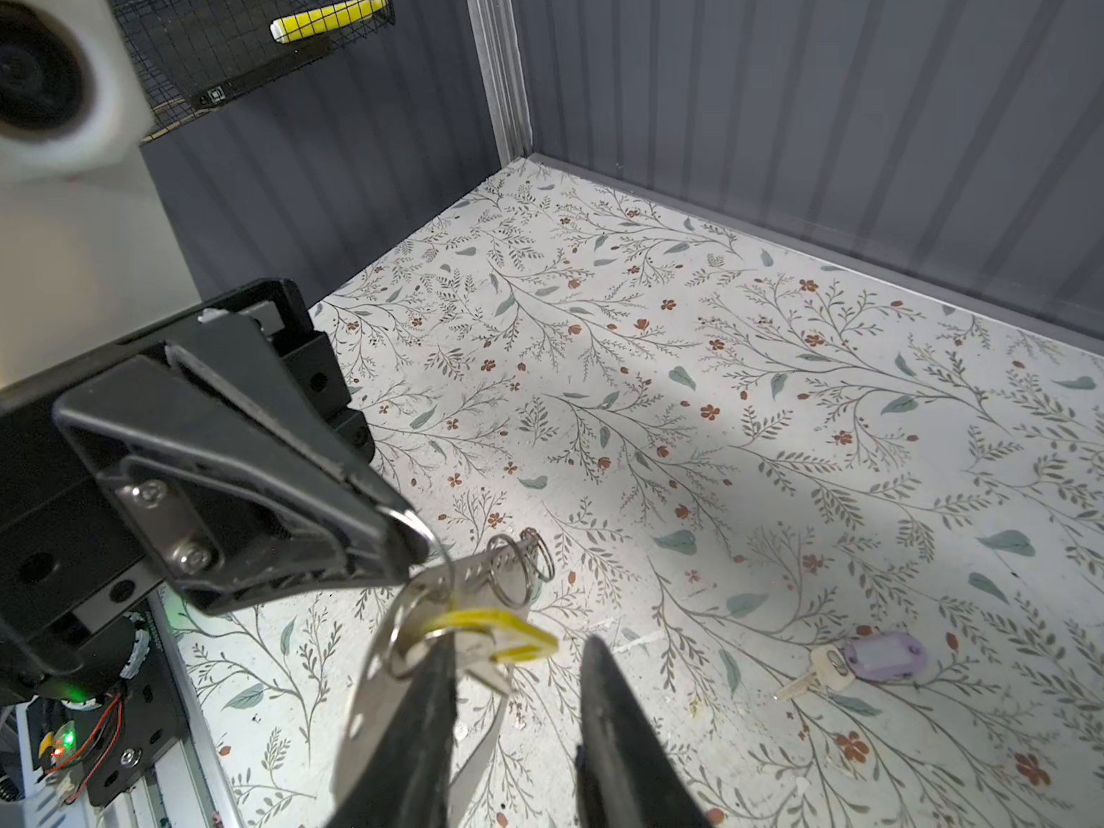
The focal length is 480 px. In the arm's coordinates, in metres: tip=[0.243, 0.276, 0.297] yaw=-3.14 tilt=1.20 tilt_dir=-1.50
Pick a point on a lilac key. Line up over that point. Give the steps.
Lilac key: at (881, 660)
Where the gripper would land: (601, 794)
Error right in the picture ≈ 0.189 m
Error up in the picture ≈ 0.063 m
Picture right, in the arm's axes = (cos(yaw), sin(yaw)) = (cos(-3.14), sin(-3.14)) = (-1.000, -0.002)
Picture up, in the arm's axes = (-sin(yaw), cos(yaw)) = (0.002, -1.000)
Move = error right × picture right + error up × picture up = 0.189 × (-1.000, -0.002) + 0.063 × (0.002, -1.000) = (-0.189, -0.063) m
Target = tip + move = (0.243, 0.276) + (-0.189, -0.063) = (0.054, 0.213) m
Distance to move = √((-0.189)² + (-0.063)²) = 0.199 m
Lined up already (within 0.02 m)? 0.199 ≥ 0.02, so no
